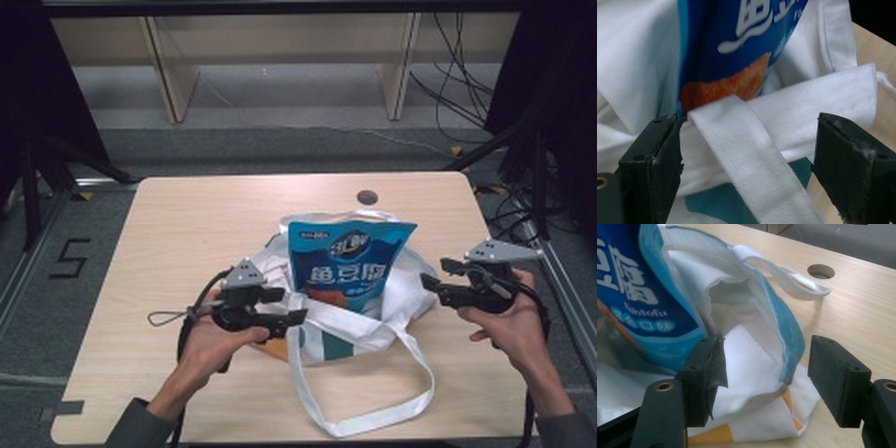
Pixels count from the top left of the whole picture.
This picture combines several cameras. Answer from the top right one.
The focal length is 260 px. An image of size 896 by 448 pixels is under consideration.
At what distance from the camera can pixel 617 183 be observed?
6.3 centimetres

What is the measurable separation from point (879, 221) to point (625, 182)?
71 millimetres

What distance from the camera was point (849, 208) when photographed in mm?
81

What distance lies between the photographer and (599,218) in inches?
2.07

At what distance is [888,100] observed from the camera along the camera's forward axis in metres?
0.364

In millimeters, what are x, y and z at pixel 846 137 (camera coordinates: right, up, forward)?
(31, -8, 85)

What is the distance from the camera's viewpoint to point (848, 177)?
0.266 feet

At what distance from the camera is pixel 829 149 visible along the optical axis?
0.306 ft

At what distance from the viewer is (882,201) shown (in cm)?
7.4

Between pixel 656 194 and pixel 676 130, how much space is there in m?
0.025

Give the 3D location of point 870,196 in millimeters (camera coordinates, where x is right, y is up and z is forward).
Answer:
(34, -23, 73)

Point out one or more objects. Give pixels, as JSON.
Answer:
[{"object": "snack bag", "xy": [738, 28]}, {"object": "white strap", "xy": [756, 167]}]

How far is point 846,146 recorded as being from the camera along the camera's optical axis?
0.083 meters

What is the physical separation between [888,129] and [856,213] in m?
0.286
